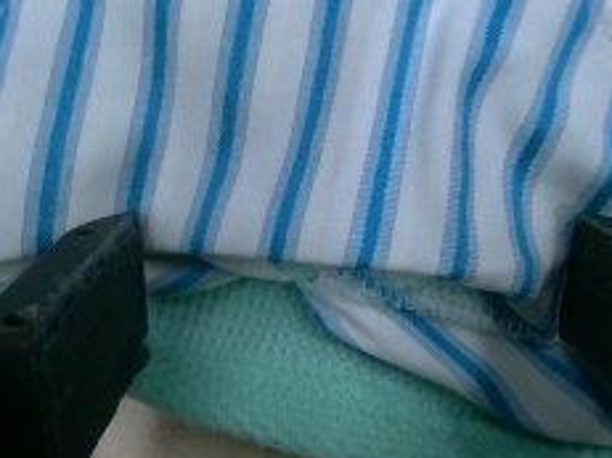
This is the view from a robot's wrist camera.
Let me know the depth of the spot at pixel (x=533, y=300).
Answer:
Roughly 90 mm
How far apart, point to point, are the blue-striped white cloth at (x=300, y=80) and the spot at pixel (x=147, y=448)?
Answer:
Roughly 73 mm
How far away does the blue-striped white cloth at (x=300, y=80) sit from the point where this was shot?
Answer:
Roughly 89 mm
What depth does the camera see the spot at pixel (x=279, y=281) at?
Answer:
Roughly 97 mm
